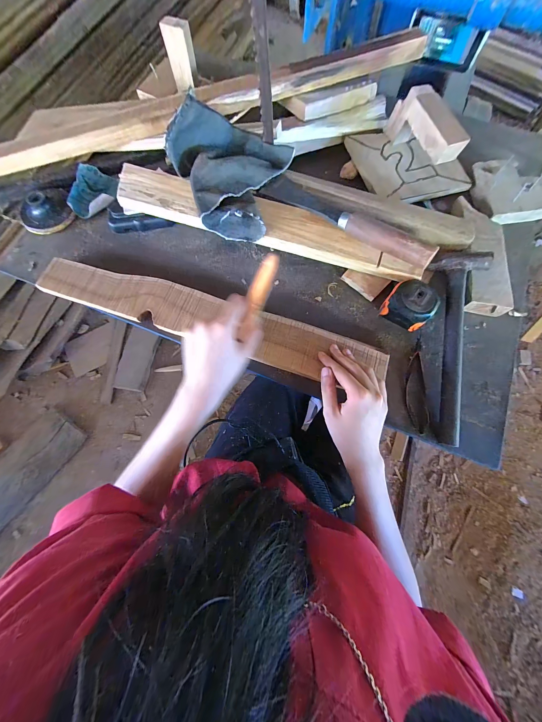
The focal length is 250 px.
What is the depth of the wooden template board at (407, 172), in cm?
43.9
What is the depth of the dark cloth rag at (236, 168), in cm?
36.1
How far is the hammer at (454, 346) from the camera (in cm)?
33.9
